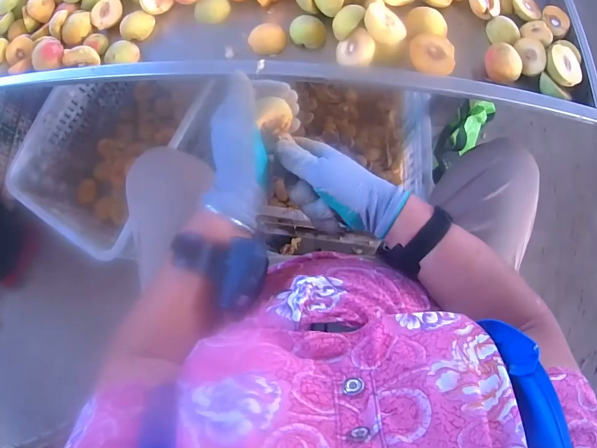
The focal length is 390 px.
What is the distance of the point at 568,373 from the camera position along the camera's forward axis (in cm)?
23.3

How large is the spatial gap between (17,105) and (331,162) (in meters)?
1.046

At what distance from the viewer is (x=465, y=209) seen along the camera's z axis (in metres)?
0.479

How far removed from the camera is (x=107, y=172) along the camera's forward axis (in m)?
0.862

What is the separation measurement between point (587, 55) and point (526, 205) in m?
0.283

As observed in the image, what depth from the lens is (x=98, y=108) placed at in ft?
2.700

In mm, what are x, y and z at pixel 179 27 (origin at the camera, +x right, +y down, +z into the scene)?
(-185, -322, 547)

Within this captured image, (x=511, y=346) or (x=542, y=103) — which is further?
(x=542, y=103)

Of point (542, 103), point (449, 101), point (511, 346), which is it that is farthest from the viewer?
point (449, 101)

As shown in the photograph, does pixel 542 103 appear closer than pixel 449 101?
Yes

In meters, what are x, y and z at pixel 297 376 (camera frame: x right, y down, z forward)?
(0.002, 0.103, 0.247)

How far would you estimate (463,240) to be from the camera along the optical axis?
1.167 ft

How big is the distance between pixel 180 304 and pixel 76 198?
704mm

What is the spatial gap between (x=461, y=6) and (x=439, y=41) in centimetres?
14.3

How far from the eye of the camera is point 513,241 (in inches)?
18.18

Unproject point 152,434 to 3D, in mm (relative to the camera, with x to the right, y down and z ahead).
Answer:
(-84, 130, 197)

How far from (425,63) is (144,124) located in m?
0.657

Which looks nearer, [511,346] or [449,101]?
[511,346]

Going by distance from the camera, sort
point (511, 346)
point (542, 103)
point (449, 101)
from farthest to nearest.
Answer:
point (449, 101)
point (542, 103)
point (511, 346)

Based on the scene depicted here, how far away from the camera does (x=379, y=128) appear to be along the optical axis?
763 mm

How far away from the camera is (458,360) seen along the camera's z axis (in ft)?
0.791

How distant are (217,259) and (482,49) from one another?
49.7 centimetres

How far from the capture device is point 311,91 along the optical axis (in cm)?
78.2
